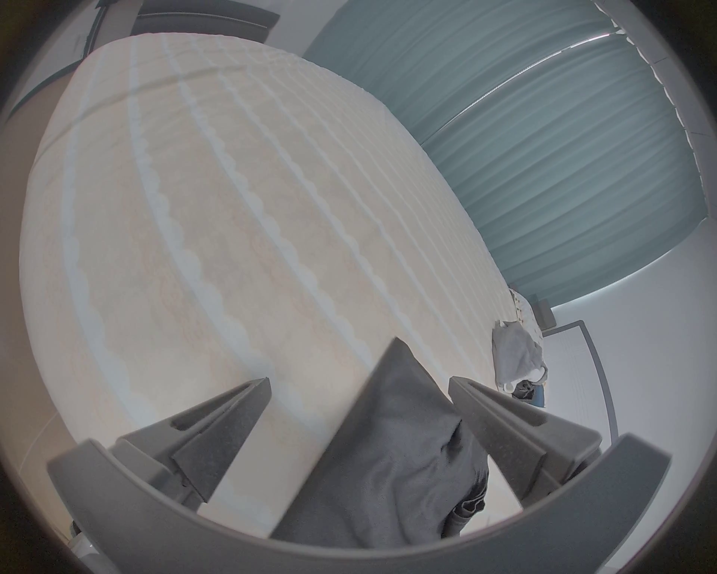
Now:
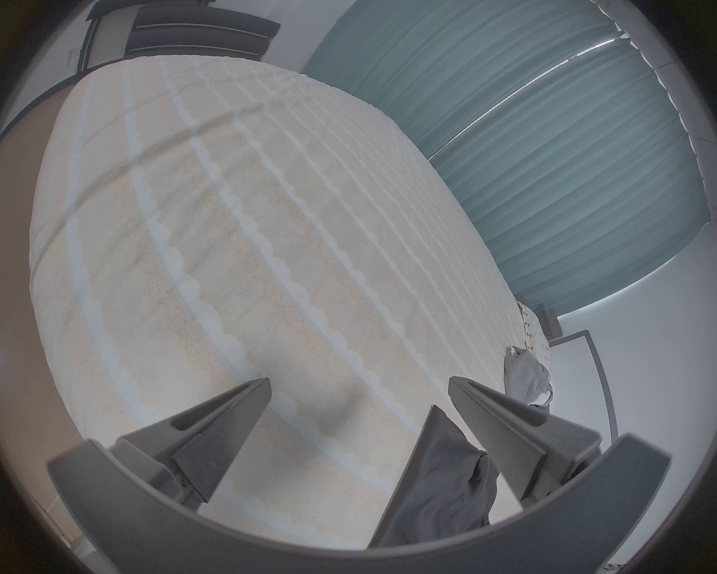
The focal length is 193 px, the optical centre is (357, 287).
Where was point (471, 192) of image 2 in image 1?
[464, 178]
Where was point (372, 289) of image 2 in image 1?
[323, 199]
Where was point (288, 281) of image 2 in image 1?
[232, 169]
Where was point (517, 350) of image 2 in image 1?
[506, 323]
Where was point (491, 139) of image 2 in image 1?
[484, 125]
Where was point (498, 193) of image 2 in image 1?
[491, 178]
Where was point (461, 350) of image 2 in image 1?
[437, 296]
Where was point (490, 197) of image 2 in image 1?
[482, 183]
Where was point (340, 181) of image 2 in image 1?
[309, 122]
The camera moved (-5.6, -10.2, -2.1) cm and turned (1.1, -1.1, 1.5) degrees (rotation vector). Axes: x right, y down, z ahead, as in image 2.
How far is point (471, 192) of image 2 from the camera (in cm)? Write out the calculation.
Match in image 1: (464, 178)
Lens distortion: too large to triangulate
Estimated depth ≈ 121.7 cm
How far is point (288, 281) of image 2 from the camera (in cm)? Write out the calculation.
Match in image 1: (232, 169)
Lens distortion: too large to triangulate
Estimated depth ≈ 17.4 cm
